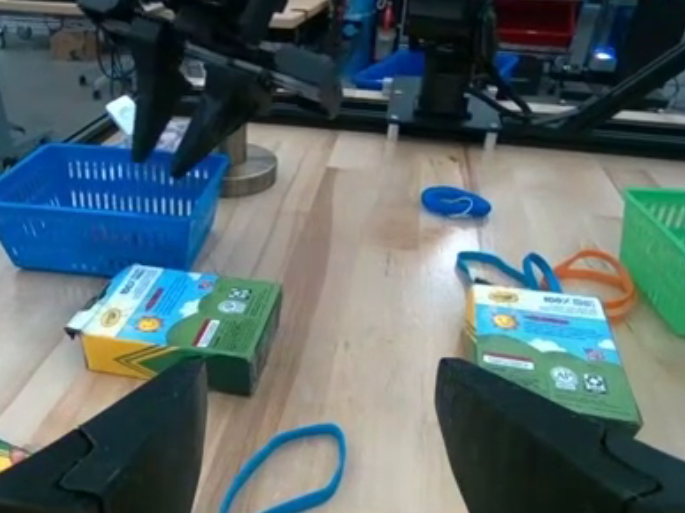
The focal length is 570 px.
fingertip approach distance the box at (169, 317) ... 20 cm
finger-to-blue bin at (89, 213) gap ... 29 cm
lateral correction for the box at (169, 317) ... 7 cm to the left
